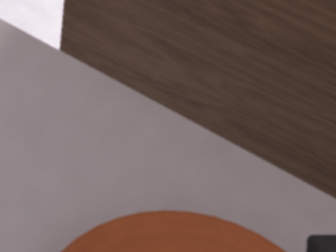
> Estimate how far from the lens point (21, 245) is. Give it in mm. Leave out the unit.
488
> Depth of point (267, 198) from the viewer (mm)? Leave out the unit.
561
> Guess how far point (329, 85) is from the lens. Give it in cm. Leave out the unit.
67.6
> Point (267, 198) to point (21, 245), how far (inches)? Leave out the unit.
7.5
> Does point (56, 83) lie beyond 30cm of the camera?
Yes
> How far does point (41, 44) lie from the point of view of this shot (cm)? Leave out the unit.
65.8
